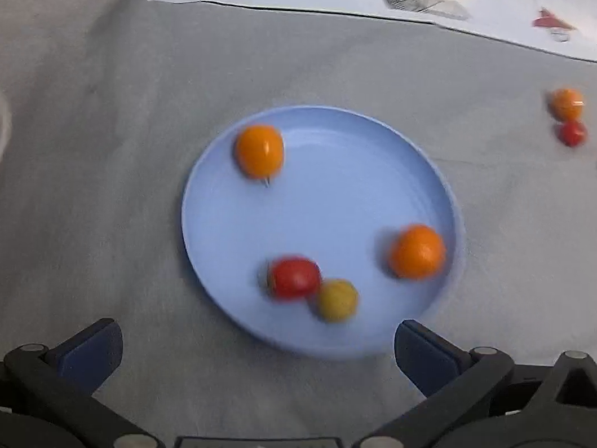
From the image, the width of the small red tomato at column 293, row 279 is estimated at 0.034 metres.
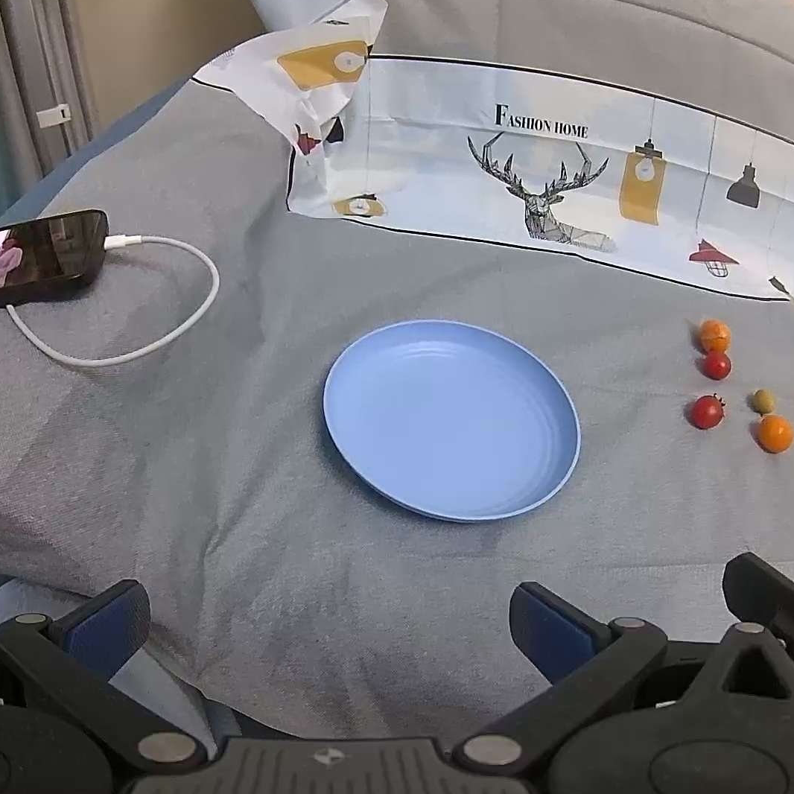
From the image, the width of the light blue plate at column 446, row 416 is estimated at 0.197 metres.
